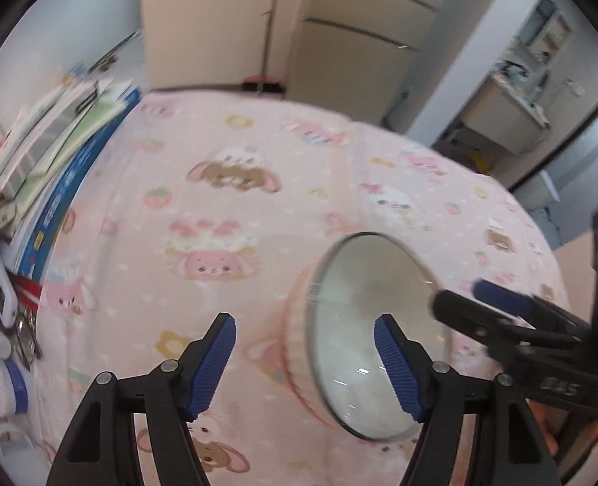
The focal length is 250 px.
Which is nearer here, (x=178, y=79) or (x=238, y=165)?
(x=238, y=165)

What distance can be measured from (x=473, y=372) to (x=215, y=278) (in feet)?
0.974

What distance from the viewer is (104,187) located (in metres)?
0.202

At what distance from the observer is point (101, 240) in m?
0.180

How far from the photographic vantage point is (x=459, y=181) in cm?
33.0

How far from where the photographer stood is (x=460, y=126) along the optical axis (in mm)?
1519

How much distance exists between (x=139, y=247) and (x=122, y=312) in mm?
61

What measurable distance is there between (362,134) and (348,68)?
32.90 inches

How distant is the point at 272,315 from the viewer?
0.629 ft

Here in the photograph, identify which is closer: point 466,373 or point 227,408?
point 227,408

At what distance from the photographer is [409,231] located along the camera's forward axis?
0.259 meters

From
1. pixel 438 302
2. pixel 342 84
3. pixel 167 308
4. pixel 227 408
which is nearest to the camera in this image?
pixel 438 302

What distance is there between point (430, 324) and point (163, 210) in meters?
0.251

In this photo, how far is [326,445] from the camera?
0.492 ft

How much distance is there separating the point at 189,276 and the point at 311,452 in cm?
18.2

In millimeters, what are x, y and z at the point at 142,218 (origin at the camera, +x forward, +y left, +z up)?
(202, 152, 25)

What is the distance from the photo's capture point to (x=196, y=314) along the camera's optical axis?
7.06 inches

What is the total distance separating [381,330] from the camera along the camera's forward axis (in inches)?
4.02

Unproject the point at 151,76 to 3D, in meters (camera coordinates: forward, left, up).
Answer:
(1.135, 0.997, 1.136)

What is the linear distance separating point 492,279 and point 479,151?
235.5cm

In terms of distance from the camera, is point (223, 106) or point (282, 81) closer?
point (223, 106)

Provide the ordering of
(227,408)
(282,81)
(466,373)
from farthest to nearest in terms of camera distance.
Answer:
(282,81)
(466,373)
(227,408)

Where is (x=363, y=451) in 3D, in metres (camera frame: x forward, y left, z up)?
(0.150, -0.056, -0.182)
